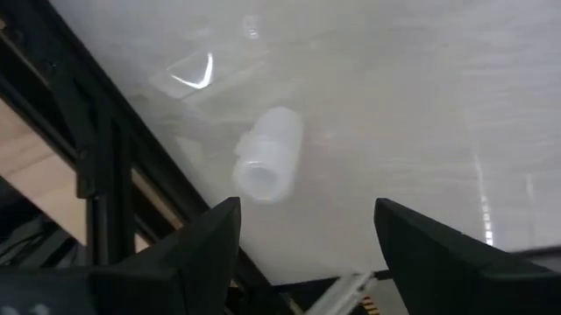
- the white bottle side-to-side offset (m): 0.019 to the left
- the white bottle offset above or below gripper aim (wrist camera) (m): 0.005 up
